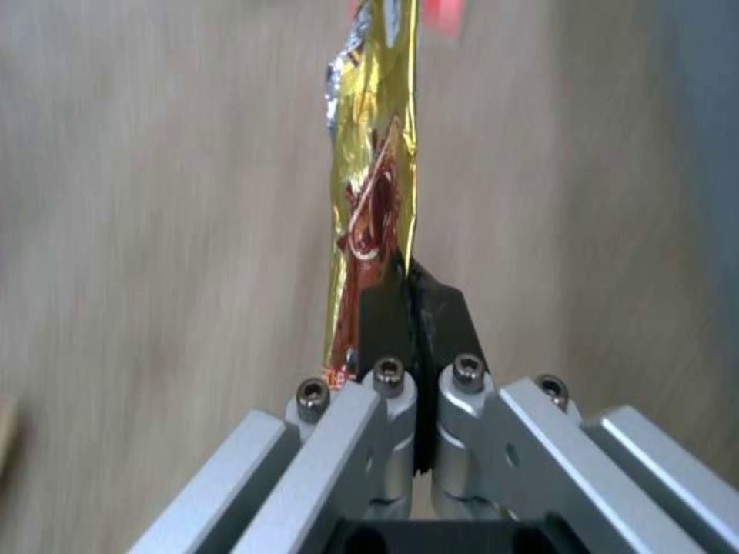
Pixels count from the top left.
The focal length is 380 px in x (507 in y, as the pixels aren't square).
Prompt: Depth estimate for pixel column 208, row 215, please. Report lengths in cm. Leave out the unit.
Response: 38.0

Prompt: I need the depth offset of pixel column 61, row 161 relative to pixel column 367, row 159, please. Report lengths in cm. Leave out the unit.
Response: 26.6

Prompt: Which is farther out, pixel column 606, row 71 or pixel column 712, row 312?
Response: pixel column 606, row 71

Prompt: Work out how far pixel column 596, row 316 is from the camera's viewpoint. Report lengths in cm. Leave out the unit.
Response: 32.6

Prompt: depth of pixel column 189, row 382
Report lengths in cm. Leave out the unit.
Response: 30.8

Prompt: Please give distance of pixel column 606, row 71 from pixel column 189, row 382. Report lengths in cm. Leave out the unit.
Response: 53.5

